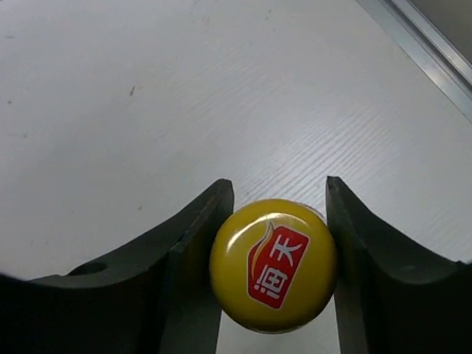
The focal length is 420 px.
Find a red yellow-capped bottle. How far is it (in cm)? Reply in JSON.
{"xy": [271, 265], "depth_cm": 10.1}
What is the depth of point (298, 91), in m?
0.318
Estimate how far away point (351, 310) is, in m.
0.080
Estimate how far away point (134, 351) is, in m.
0.061
